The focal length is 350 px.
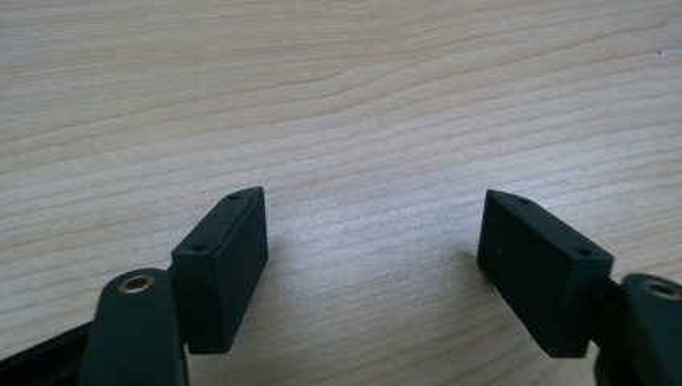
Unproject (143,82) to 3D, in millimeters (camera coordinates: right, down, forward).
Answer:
(-83, -47, 146)

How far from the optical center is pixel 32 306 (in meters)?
0.103

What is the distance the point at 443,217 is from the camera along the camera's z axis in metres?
0.119

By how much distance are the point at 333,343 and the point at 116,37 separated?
164 millimetres

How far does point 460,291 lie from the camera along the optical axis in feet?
0.352

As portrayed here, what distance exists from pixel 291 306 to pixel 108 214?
7.1cm

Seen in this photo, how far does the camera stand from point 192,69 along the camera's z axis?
5.92 inches

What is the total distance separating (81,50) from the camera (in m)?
0.155

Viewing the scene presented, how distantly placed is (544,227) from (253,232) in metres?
0.064

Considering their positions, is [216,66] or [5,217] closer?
[5,217]

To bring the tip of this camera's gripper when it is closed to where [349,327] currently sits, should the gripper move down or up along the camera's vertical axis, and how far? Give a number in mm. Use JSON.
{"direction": "down", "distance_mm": 32}

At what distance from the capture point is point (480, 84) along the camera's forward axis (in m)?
0.149

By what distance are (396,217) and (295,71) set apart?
7.9cm

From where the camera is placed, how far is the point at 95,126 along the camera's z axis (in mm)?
135

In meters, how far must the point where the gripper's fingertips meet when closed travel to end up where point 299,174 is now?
0.031

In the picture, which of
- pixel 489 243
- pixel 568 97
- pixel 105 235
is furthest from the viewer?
pixel 568 97

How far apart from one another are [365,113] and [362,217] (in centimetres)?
4.6

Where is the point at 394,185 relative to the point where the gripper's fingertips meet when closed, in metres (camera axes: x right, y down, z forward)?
(0.010, -0.010, 0.011)

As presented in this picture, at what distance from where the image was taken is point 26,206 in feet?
0.390

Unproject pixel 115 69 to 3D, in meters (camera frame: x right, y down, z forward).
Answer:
(-0.098, -0.053, 0.150)

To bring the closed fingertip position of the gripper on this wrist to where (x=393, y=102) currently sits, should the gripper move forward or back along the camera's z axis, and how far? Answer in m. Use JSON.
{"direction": "forward", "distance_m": 0.030}

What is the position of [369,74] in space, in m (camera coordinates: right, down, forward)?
(0.012, -0.051, 0.151)

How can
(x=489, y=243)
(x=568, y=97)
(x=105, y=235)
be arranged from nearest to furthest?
(x=489, y=243) → (x=105, y=235) → (x=568, y=97)

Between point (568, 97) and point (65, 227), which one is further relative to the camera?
point (568, 97)

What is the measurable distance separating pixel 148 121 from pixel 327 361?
11.1 cm

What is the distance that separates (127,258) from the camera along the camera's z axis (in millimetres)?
111

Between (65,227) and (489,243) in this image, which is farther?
(65,227)
